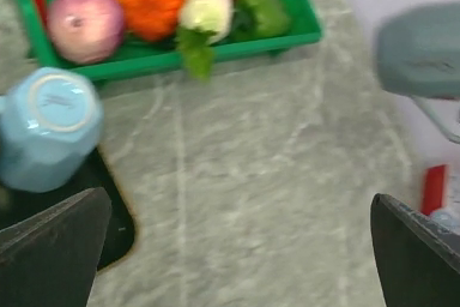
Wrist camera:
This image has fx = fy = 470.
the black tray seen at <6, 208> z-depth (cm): 40.9
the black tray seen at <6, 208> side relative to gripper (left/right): left
